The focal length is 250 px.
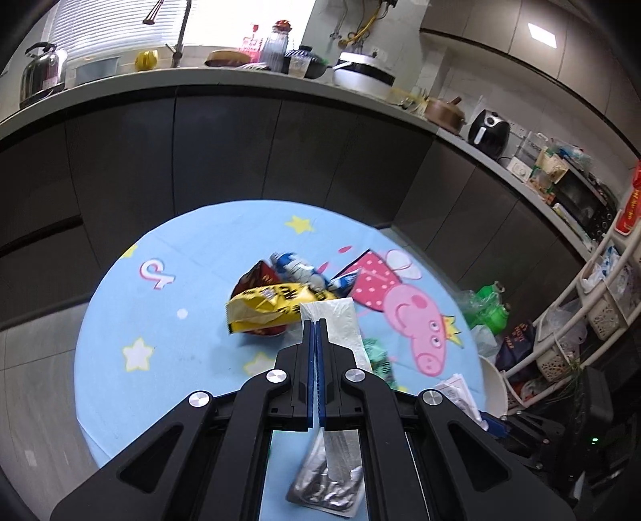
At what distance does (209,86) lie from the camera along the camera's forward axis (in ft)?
1.625

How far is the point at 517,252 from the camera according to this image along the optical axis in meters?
0.981

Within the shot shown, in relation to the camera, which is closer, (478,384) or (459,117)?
(478,384)

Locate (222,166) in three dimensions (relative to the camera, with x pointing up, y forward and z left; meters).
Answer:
(0.334, 0.713, 0.301)

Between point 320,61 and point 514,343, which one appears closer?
point 514,343

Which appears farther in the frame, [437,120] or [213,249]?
[437,120]

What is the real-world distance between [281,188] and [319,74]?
642 millimetres

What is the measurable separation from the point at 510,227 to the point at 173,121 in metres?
1.518

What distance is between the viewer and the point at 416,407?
6.7 centimetres

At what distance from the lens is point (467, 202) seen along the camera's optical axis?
1169mm

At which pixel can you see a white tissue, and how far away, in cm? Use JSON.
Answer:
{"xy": [339, 321], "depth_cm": 14.9}

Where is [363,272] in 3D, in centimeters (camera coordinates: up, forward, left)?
(-0.4, 38.1, -7.6)

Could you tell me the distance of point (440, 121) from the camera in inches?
46.41

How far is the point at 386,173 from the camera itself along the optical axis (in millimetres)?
1215

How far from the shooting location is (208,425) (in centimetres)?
5.8

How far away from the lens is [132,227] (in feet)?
2.125

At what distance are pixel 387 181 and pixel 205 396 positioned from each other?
139.2cm

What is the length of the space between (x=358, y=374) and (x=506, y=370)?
1118mm
